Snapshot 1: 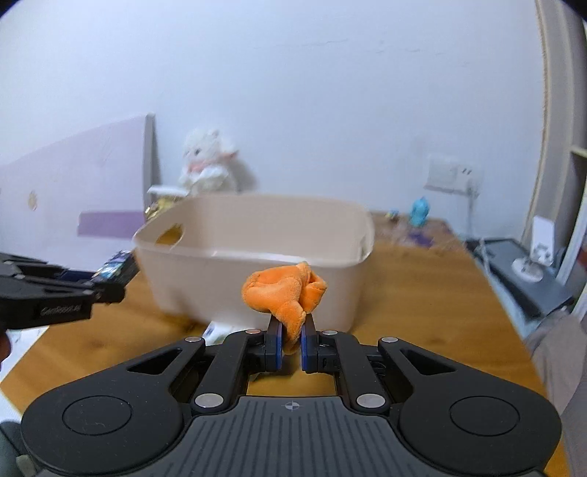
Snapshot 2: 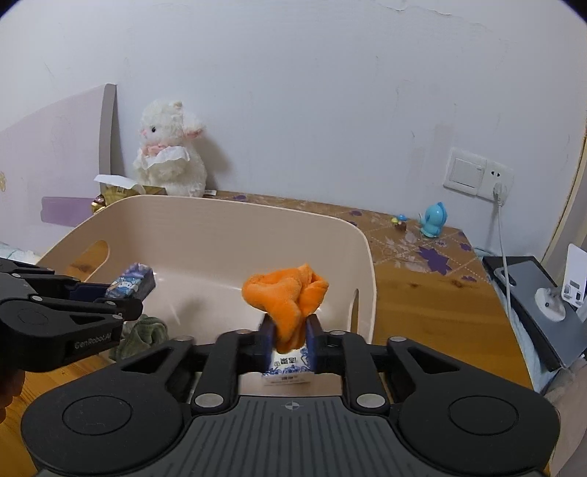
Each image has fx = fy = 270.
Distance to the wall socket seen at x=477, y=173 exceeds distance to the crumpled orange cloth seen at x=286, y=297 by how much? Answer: The wall socket seen at x=477, y=173 sits 341 mm further back.
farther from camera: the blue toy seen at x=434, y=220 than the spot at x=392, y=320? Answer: yes
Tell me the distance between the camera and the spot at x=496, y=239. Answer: Looks like 548 mm.
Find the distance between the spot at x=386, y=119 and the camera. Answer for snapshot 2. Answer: It's roughly 466 mm from the lens.
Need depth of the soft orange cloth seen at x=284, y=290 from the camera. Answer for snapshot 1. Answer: 132 mm.
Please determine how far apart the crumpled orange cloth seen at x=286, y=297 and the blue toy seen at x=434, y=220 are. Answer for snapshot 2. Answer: That's roughly 454 mm.
